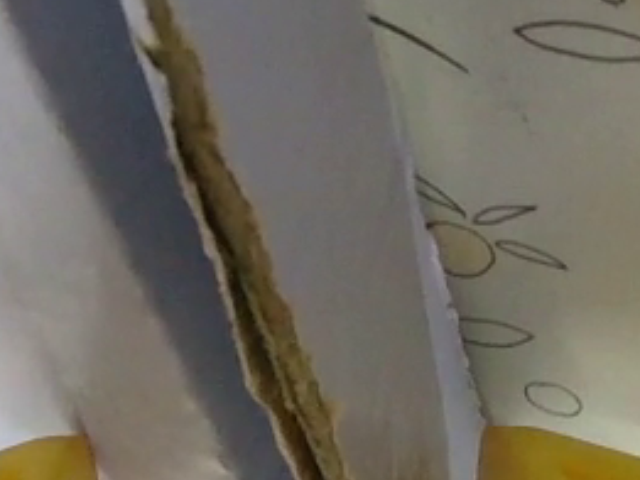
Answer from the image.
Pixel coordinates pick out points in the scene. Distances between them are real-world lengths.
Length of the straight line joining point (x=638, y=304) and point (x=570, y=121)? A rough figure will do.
Roughly 2 centimetres
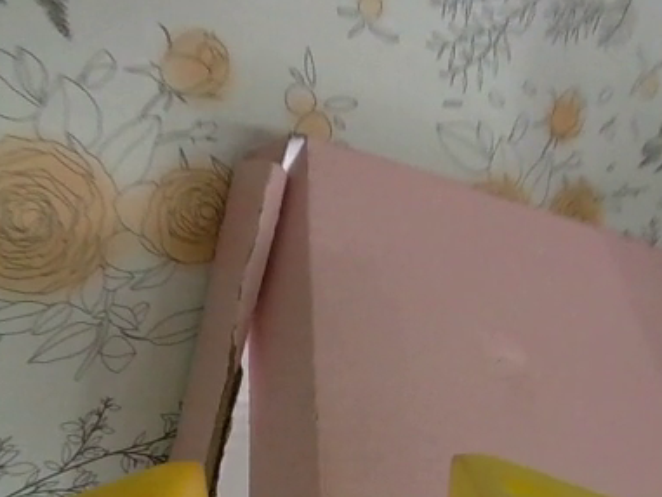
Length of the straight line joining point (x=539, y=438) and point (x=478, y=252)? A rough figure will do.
Roughly 5 centimetres
